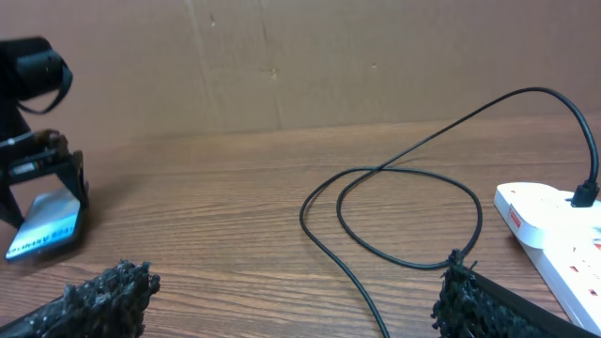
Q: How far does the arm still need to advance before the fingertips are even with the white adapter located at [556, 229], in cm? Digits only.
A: 14.2
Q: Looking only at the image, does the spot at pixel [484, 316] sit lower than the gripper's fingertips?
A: Yes
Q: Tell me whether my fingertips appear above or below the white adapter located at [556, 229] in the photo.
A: Below
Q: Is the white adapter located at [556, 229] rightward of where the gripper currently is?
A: Yes
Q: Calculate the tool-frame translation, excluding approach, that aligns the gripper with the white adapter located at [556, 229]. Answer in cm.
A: right: 22.0, then down: 8.4
